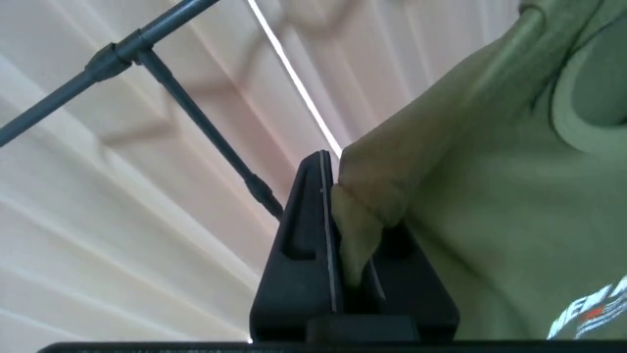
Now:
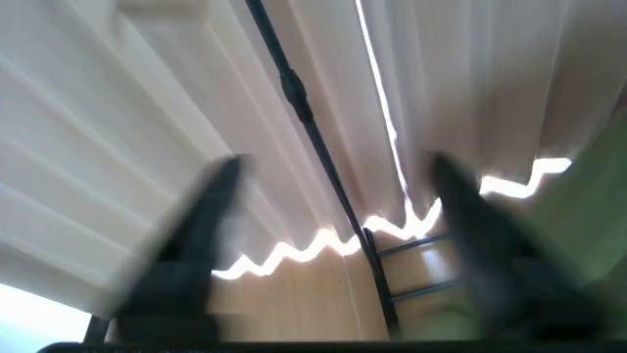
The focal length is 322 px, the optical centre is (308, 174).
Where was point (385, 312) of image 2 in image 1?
out of view
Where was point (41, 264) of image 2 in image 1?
out of view
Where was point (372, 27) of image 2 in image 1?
[326, 118]
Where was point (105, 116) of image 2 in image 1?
[100, 229]
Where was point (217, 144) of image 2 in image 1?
[205, 237]
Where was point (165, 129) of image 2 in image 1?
[156, 230]
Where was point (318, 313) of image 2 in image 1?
out of view
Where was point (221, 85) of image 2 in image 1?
[202, 185]
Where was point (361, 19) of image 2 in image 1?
[314, 113]
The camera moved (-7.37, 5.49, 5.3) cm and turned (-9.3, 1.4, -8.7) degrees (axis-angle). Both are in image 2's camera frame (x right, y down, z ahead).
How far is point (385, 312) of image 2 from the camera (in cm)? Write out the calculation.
In image 1: out of view, so can't triangulate
Depth ≈ 97.9 cm
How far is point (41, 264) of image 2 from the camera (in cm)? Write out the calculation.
In image 1: out of view, so can't triangulate
Depth ≈ 108.4 cm
